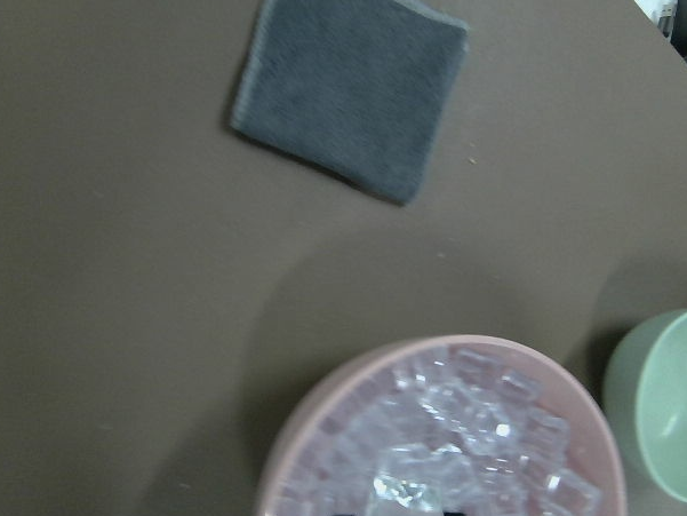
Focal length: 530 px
Tell me how far into the scene the spot at pixel x=445, y=136 sits, measured from the camera. In m, please. No need to be exact.
=> approx. 0.35 metres
Depth-wise, which is further back, the spot at pixel x=509, y=325 or the spot at pixel x=256, y=211?
=> the spot at pixel x=509, y=325
Distance of the spot at pixel x=303, y=314 from camera < 0.7 metres?
=> yes
Between the spot at pixel x=466, y=276 and the spot at pixel x=175, y=389, what's the distance (m)? No need to be exact.
=> approx. 0.20 metres
